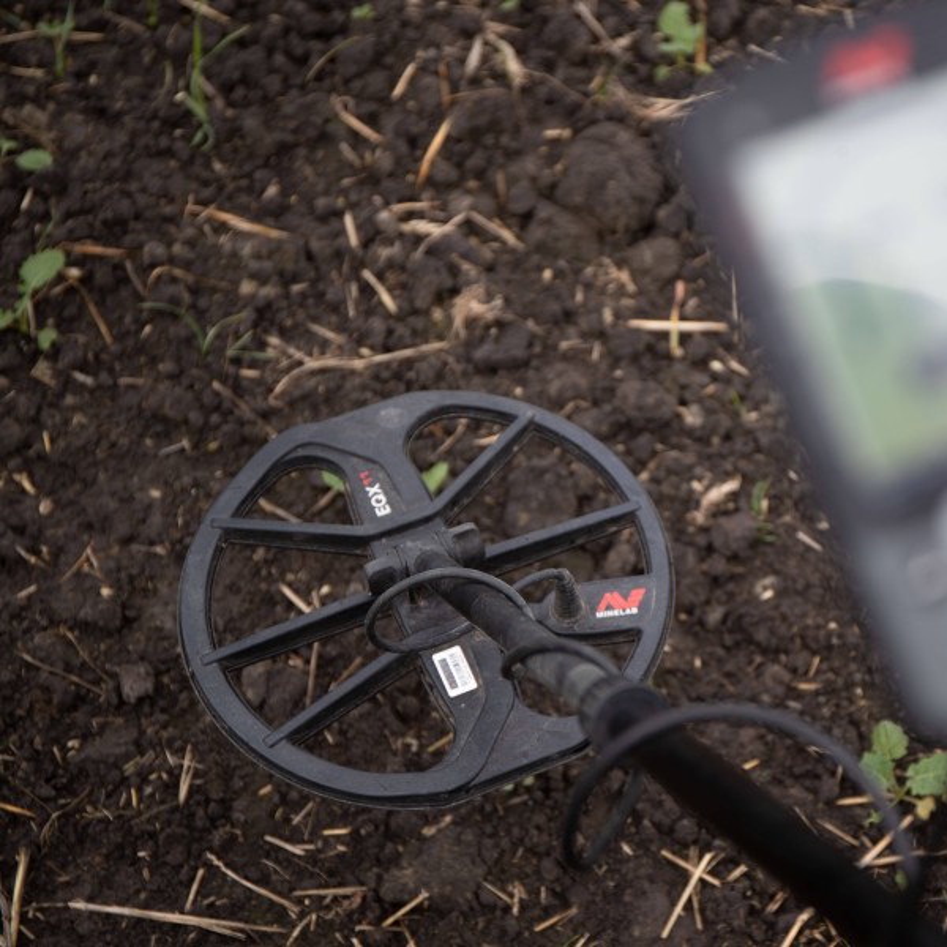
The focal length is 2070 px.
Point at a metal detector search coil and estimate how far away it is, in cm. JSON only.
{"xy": [420, 619], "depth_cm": 108.5}
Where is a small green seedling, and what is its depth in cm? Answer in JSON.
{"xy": [941, 778], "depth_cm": 117.3}
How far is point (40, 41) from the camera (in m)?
1.36
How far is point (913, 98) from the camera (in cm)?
96.4
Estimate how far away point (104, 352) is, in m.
1.29
